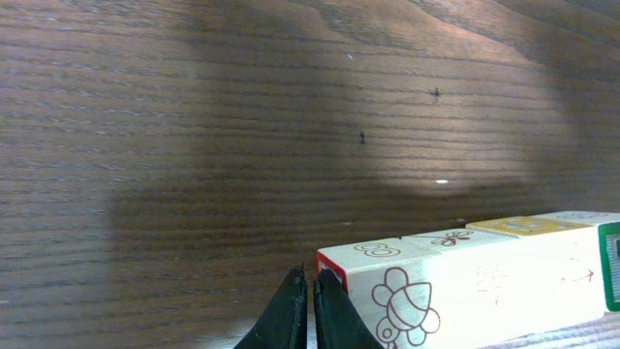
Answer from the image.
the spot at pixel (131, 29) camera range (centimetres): 10
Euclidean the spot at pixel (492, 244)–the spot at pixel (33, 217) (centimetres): 13
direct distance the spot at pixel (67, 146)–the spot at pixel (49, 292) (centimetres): 4
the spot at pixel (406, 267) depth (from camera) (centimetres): 9
